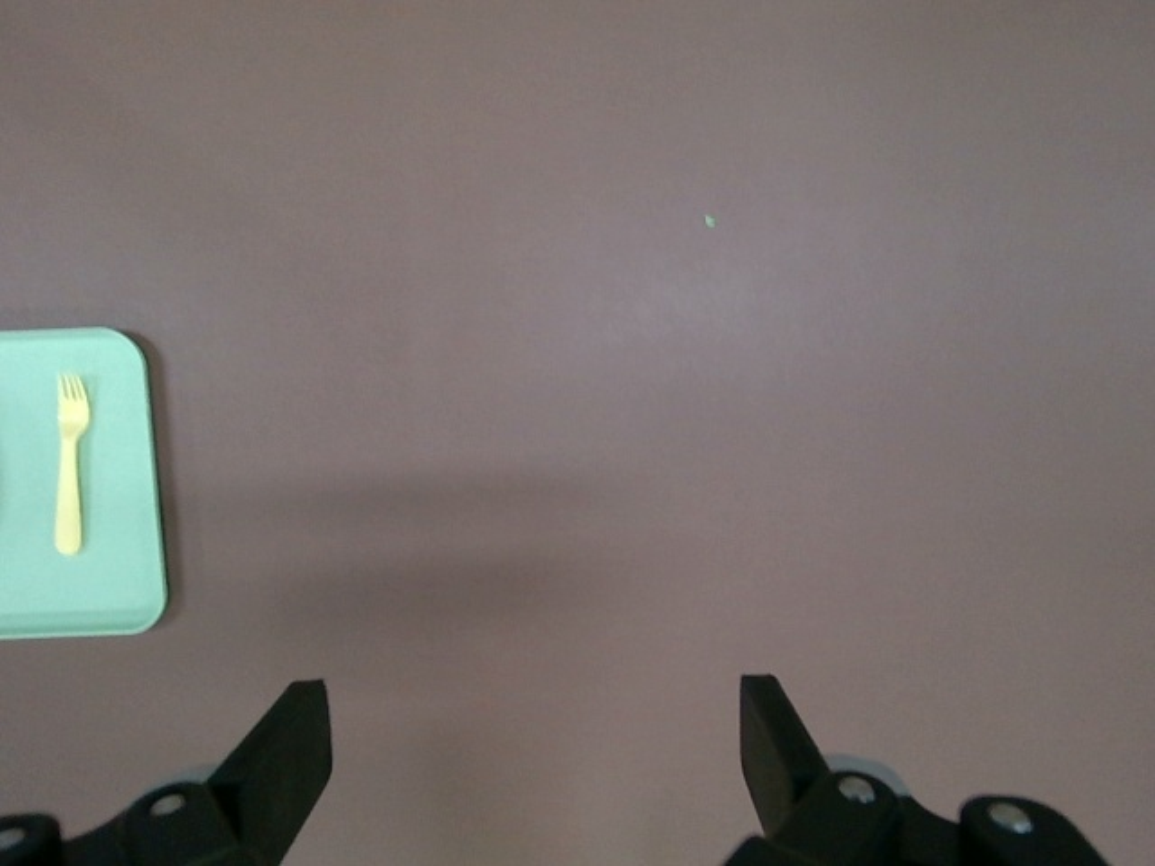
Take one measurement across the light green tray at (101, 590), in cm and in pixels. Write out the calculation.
Physical size ~ 26.9 cm
Opposite edges: (83, 329), (83, 634)
Size in the image = 634 - 329 = 305 px
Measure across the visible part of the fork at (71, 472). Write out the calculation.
Physical size ~ 15.6 cm
Opposite edges: (70, 554), (74, 376)
Size in the image = sqrt((74 - 70)**2 + (554 - 376)**2) = 178 px
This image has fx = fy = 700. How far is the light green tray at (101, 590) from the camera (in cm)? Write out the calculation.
Distance from the camera = focal length * physical size / size in the image = 700 * 26.9 / 305 = 61.7 cm
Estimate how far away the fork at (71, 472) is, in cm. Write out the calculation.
Distance from the camera = focal length * physical size / size in the image = 700 * 15.6 / 178 = 61.3 cm
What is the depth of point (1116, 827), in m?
0.63
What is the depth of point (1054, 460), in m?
0.59
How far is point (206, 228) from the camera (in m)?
0.58
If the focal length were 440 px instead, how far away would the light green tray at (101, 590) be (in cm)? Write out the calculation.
Distance from the camera = focal length * physical size / size in the image = 440 * 26.9 / 305 = 38.8 cm
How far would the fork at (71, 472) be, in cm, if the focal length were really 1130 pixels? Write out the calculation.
Distance from the camera = focal length * physical size / size in the image = 1130 * 15.6 / 178 = 99.0 cm
